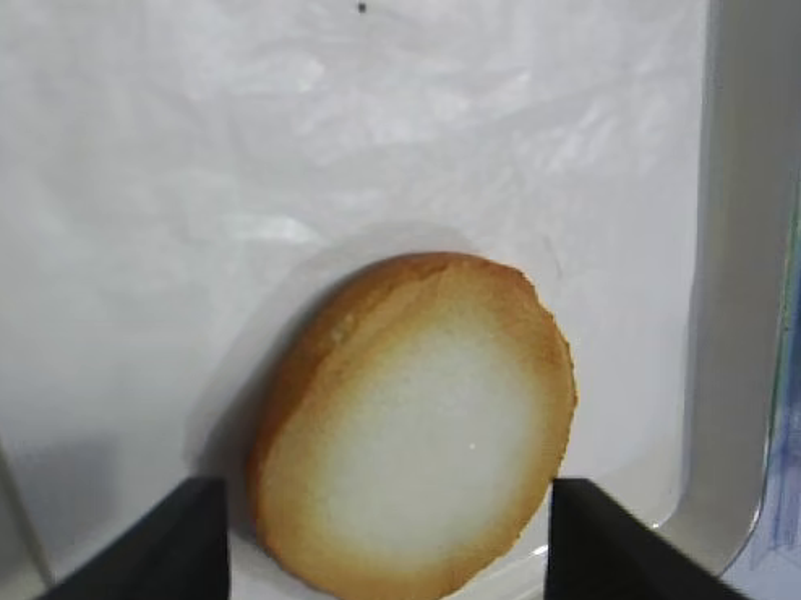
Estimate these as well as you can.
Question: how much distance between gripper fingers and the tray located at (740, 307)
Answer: 17.9 cm.

